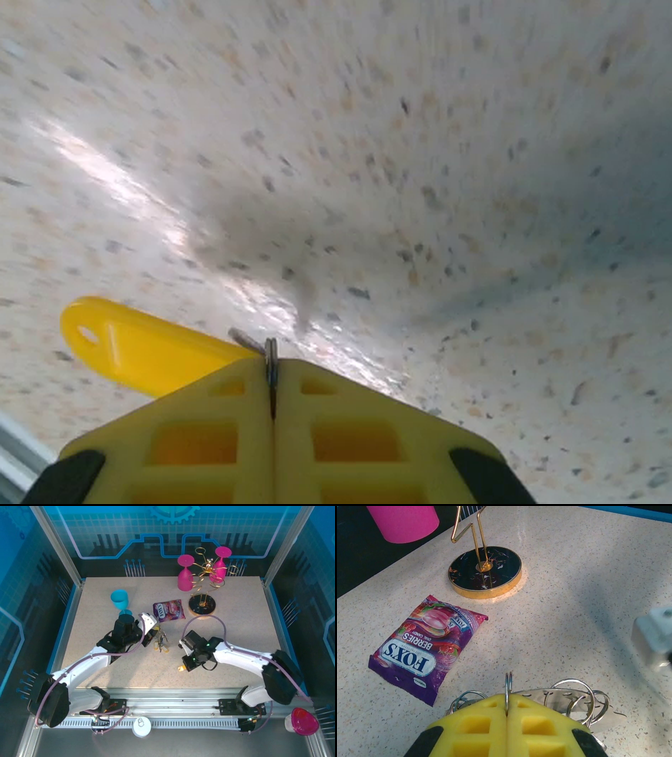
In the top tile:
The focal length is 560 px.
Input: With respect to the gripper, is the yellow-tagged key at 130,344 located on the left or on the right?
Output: left
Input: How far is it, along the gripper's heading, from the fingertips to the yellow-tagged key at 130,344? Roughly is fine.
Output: around 4 cm
